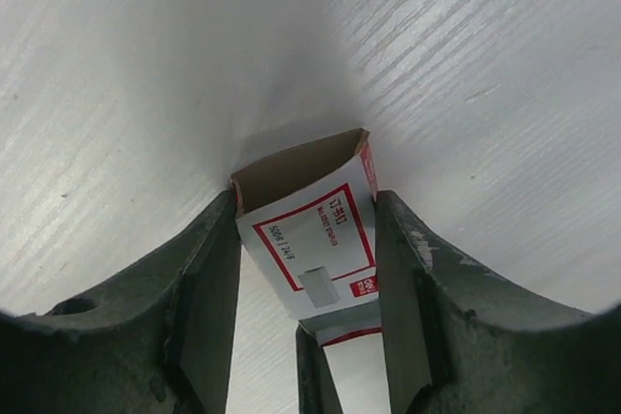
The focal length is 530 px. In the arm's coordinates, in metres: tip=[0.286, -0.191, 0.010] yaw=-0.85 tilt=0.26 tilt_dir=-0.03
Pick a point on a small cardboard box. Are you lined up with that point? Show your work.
Small cardboard box: at (308, 189)
Spot straight below the gripper: (308, 202)
Gap right in the image ~ -0.002 m
Gap up in the image ~ 0.015 m
Image right, in the arm's axes = (cos(yaw), sin(yaw)) = (cos(-0.85), sin(-0.85)) = (0.660, -0.751)
Image up, in the arm's axes = (-sin(yaw), cos(yaw)) = (0.751, 0.660)
Move = gap right * image right + gap up * image up = -0.002 * (0.660, -0.751) + 0.015 * (0.751, 0.660) = (0.010, 0.011) m
New position = tip + move = (0.286, -0.191) + (0.010, 0.011) = (0.296, -0.180) m
Length of the move = sqrt(0.010**2 + 0.011**2) = 0.015 m
Lined up (within 0.02 m)? 0.015 < 0.02, so yes
